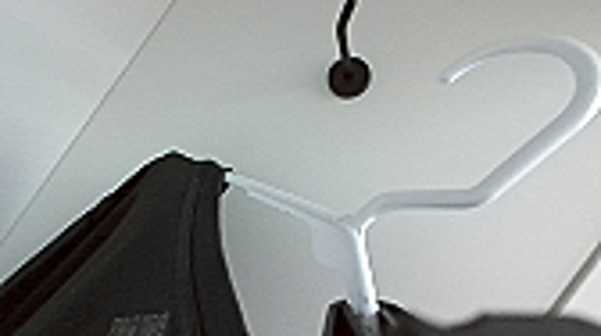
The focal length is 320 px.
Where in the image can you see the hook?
(584, 84)

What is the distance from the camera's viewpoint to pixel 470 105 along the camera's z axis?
0.298m

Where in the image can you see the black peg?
(348, 76)

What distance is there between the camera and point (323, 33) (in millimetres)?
339
